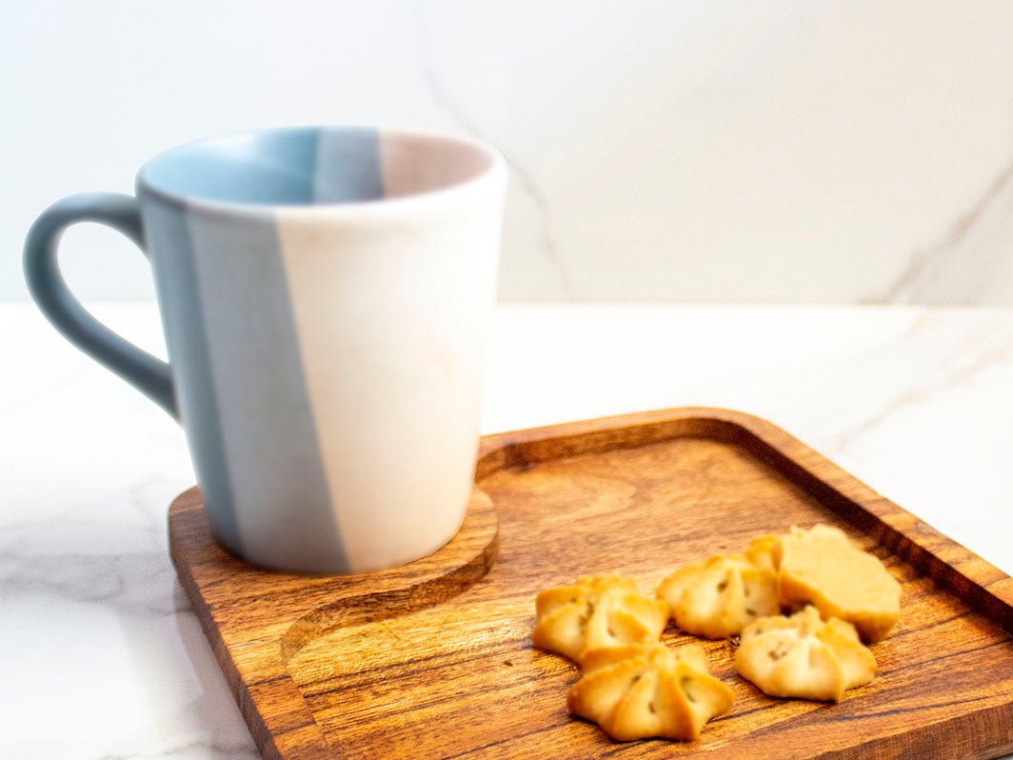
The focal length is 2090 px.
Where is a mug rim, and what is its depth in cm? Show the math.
Pixel: (324, 210)
Opposite edges: (135, 182), (505, 165)
Span in the image = sqrt((505 - 135)^2 + (182 - 165)^2) = 370 px
True span: about 8.9 cm
Depth = focal length * true span / span in the image = 2090 * 8.9 / 370 = 50.3 cm
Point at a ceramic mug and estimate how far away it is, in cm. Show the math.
Pixel: (308, 330)
Opposite edges: (229, 137), (401, 562)
Span in the image = sqrt((401 - 229)^2 + (562 - 137)^2) = 458 px
True span: about 11.4 cm
Depth = focal length * true span / span in the image = 2090 * 11.4 / 458 = 52.0 cm
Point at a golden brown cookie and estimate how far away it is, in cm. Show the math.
Pixel: (647, 691)
Opposite edges: (571, 688), (732, 696)
Span in the image = sqrt((732 - 571)^2 + (696 - 688)^2) = 161 px
True span: about 3.7 cm
Depth = focal length * true span / span in the image = 2090 * 3.7 / 161 = 48.0 cm
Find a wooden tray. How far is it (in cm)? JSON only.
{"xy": [492, 725], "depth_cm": 49.0}
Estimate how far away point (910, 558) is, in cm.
56.3
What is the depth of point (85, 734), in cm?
50.2
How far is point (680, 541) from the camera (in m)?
0.585
